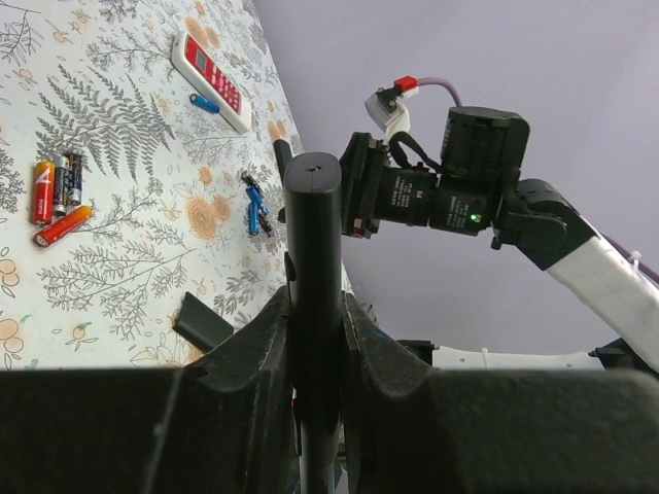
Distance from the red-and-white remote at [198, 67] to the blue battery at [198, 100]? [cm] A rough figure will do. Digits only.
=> 4
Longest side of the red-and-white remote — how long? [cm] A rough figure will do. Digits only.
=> 13
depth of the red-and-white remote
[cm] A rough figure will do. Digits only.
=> 46
